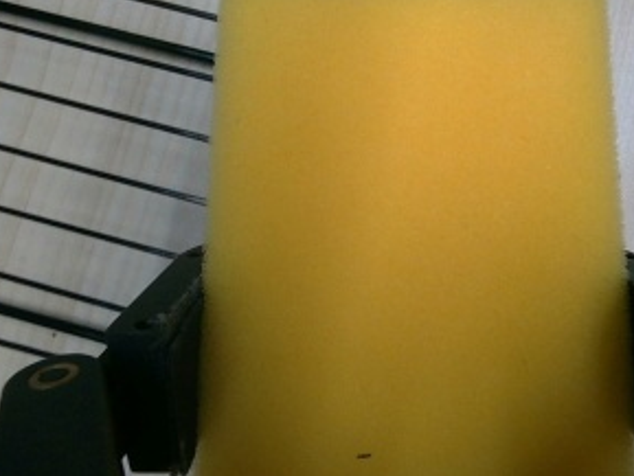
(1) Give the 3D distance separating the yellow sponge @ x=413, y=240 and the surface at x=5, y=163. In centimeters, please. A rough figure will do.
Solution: 17 centimeters.
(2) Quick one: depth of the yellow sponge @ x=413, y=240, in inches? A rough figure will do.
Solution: 3 inches.
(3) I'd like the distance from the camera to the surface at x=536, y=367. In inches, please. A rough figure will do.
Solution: 3 inches.
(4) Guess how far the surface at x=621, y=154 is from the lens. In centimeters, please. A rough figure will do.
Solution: 16 centimeters.
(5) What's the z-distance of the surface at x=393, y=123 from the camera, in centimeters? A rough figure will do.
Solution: 7 centimeters.
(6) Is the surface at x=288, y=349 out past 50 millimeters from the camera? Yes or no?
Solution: Yes.
